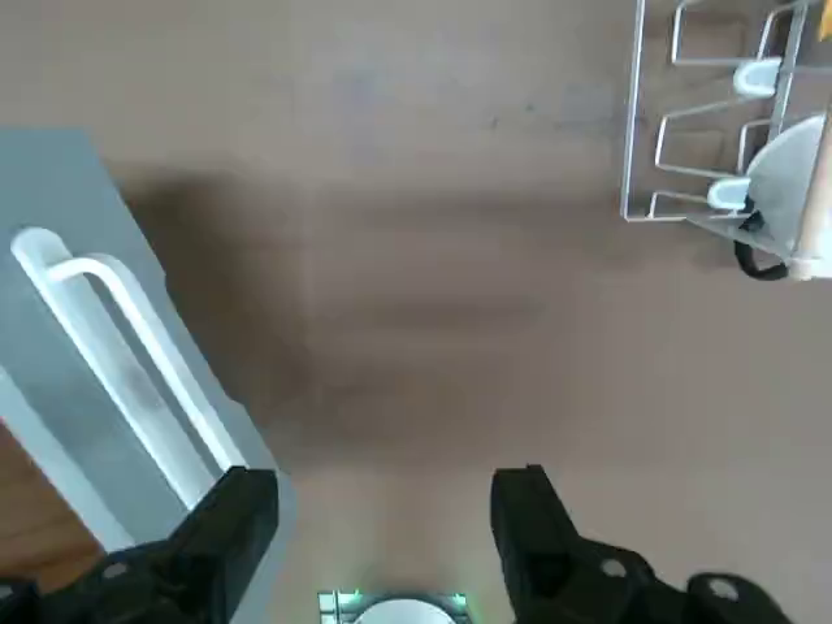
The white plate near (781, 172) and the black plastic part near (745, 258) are 3 in apart.
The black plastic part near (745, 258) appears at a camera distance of 17 in.
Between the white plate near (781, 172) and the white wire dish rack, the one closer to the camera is the white wire dish rack.
